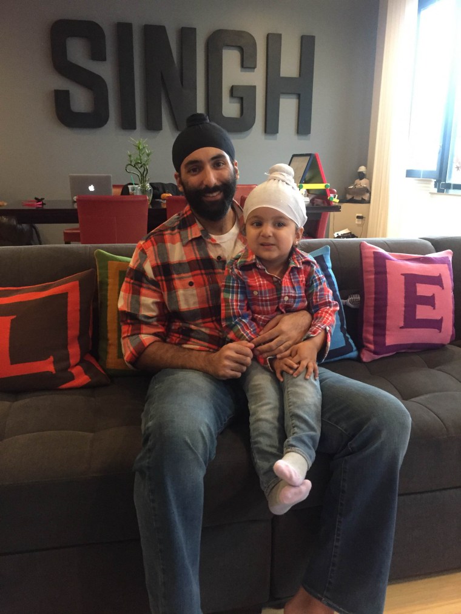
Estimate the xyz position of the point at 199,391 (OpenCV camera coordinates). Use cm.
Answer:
(-8, 22, 117)

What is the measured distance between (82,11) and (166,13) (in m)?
0.76

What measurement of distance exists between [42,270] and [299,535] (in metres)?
1.21

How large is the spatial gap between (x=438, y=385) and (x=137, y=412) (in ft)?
3.12

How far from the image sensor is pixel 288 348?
131cm

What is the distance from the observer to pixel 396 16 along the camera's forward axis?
4.24m

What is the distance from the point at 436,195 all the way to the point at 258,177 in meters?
1.77

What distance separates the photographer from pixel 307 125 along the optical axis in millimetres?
4711

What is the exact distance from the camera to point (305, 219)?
1436mm

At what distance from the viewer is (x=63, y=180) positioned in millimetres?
4430

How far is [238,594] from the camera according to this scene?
1.18 meters

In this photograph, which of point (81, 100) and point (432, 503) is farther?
point (81, 100)

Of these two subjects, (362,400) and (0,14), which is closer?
(362,400)

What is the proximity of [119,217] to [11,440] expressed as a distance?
5.83 feet

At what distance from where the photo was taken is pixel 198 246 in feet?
4.66

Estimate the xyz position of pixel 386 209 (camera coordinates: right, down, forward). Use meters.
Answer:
(1.56, -0.97, 4.52)

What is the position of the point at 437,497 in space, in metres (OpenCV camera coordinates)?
(0.57, 0.53, 1.26)

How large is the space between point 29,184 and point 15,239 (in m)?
1.28

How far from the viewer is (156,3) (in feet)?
13.7

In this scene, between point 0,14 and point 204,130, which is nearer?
point 204,130

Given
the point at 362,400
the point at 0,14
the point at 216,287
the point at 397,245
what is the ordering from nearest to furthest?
the point at 362,400 < the point at 216,287 < the point at 397,245 < the point at 0,14

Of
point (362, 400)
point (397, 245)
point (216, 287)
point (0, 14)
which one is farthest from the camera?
point (0, 14)

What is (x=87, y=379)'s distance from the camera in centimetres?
146
